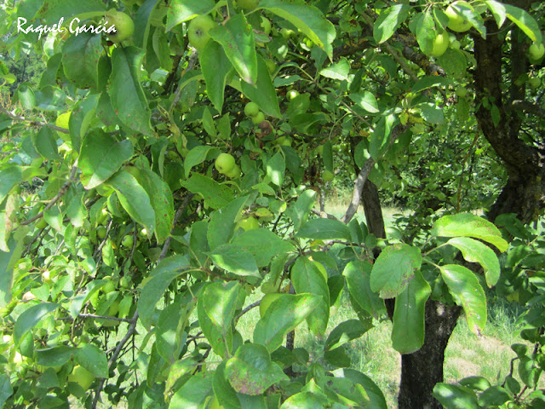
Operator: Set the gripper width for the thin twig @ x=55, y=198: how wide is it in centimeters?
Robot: 0.5 centimeters
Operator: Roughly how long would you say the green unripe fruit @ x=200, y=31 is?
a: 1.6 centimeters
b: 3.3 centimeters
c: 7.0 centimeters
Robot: b: 3.3 centimeters
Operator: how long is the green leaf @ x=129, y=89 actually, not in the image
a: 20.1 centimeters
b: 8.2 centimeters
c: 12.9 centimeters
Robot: b: 8.2 centimeters
